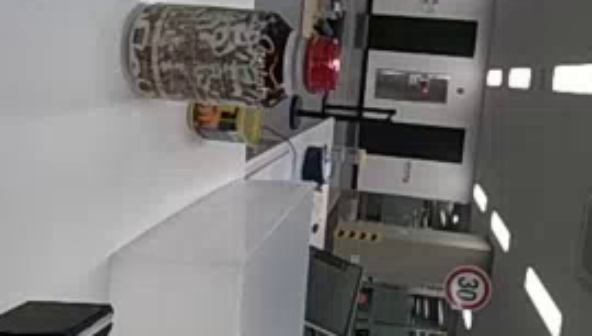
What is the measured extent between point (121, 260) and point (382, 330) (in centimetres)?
1226.5

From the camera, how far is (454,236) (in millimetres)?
8264

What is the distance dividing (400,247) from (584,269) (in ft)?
13.518

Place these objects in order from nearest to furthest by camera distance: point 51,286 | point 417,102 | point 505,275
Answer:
point 51,286 < point 505,275 < point 417,102

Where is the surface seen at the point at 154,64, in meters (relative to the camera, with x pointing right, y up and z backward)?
(-0.088, 0.066, -0.305)

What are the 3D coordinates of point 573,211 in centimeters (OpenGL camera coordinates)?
(267.1, -42.9, -435.9)

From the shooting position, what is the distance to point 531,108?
614.8 cm

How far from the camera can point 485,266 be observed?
25.379 ft

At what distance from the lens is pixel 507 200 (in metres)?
7.052

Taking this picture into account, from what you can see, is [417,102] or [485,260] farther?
[417,102]

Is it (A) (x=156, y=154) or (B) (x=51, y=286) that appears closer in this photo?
(B) (x=51, y=286)

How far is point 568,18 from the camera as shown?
4967 mm

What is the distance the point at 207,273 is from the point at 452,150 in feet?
34.834

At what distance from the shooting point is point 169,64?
0.990ft

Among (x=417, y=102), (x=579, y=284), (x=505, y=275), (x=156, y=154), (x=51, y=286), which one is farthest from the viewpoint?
(x=417, y=102)

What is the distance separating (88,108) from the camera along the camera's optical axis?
0.297 meters

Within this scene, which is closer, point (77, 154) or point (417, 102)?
point (77, 154)

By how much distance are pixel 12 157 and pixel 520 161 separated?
708.1 centimetres

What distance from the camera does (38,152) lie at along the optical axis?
0.868ft

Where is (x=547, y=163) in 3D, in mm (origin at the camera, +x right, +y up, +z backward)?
(2939, 45, -5296)

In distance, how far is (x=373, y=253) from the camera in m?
8.078

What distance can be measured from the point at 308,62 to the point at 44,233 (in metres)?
0.179

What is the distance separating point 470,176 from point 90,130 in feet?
35.365
